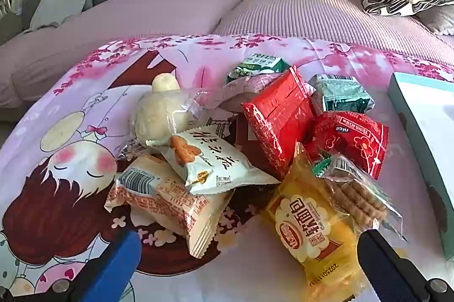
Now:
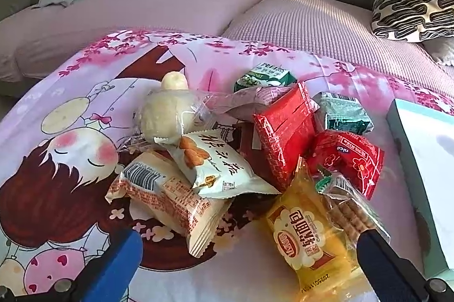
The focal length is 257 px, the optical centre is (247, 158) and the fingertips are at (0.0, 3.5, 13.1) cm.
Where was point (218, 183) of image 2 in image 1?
[211, 178]
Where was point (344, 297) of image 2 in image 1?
[357, 287]
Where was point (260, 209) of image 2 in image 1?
[262, 202]
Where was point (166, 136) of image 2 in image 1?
[158, 137]
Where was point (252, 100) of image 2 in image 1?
[242, 90]
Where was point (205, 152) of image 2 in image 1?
[197, 148]
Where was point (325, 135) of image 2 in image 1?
[323, 117]
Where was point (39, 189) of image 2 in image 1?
[42, 207]
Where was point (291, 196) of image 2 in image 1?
[289, 184]
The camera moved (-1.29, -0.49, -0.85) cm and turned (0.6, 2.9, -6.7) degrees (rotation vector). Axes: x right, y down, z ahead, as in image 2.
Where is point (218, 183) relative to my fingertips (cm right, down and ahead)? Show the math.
Match in image 1: (211, 178)
Lens distortion: small
With the camera's turn undone = (211, 178) rotated by (-0.6, -2.9, 6.7) degrees = (195, 176)
Shift in x = 195 - 218 = -23 px
Pixels from centre = 195 - 247 = -52 px
Depth = (focal length * move right - pixels from centre * move ahead) / shift = (257 * (-1.29) - (-52) * (-0.85)) / (-23) = (-331.53 - 44.2) / (-23) = -375.73 / (-23) = 16.3 cm
Right of the camera = (x - centre x) * depth / focal length = (218 - 247) * 16.3 / 257 = -1.8 cm
Down from the camera = (y - centre y) * depth / focal length = (183 - 158) * 16.3 / 257 = 1.6 cm
From the fingertips = (right, down, depth) - fingertips = (-1.8, 1.6, 16.3) - (0.0, 3.5, 13.1) = (-1.8, -1.9, 3.2) cm
Between the fingers? no
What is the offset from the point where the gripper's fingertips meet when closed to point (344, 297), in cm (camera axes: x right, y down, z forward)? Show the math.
Match in image 1: (357, 287)
Lens distortion: too large to triangulate
Depth by eye ~ 14.2 cm
Right of the camera ~ 6.3 cm
Down from the camera ~ 9.1 cm
From the fingertips = (right, down, depth) - fingertips = (6.3, 9.1, 14.2) - (0.0, 3.5, 13.1) = (6.3, 5.6, 1.1) cm
Between the fingers? no
